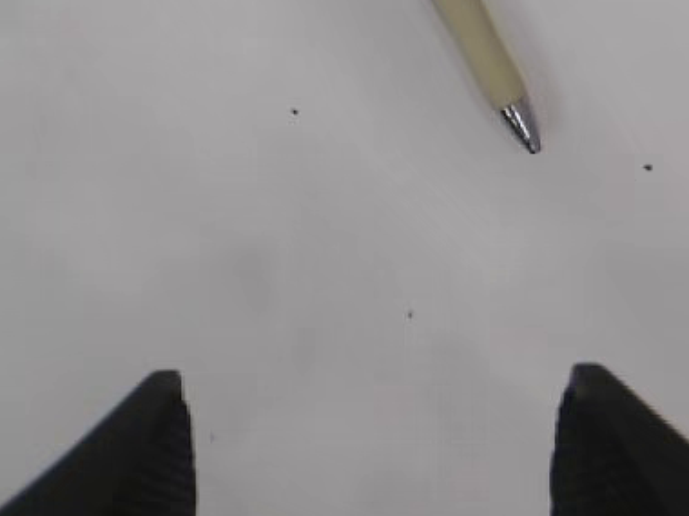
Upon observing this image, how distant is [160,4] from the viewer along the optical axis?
0.243 metres

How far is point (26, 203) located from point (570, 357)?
0.164m

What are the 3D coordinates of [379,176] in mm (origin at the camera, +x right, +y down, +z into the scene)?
(10, -23, 252)

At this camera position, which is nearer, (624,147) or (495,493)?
(624,147)

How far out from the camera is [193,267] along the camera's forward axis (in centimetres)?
26.2

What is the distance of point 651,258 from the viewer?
25.5 cm

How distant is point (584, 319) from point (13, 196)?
16.9 cm

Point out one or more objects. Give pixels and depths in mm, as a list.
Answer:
- beige grip (456, 13): 230 mm

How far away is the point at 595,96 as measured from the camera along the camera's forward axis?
0.244 meters

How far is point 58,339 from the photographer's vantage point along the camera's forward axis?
26.9cm

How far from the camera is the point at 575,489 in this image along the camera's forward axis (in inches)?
4.29

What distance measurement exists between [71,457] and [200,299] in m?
0.168

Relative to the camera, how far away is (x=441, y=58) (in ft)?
0.797

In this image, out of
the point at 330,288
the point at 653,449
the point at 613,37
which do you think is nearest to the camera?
the point at 653,449

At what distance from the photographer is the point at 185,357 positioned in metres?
0.269

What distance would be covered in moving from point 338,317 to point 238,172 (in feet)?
0.169

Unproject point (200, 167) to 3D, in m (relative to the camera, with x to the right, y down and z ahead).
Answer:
(-0.041, -0.026, 0.254)

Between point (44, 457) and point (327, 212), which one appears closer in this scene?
point (327, 212)
